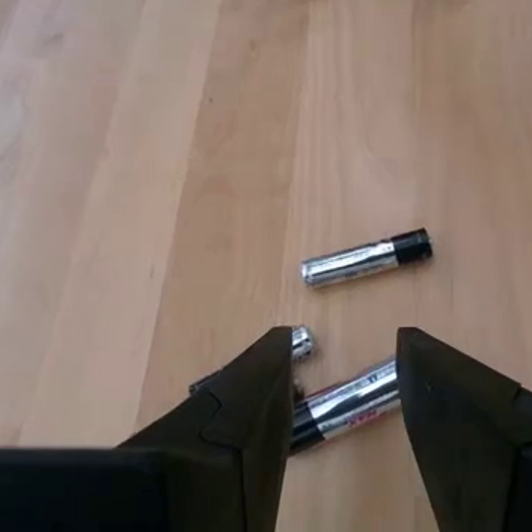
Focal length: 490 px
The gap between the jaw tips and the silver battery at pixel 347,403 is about 3.7 cm.
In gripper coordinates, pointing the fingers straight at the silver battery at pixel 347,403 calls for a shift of 0.1 cm right and 3.0 cm down.
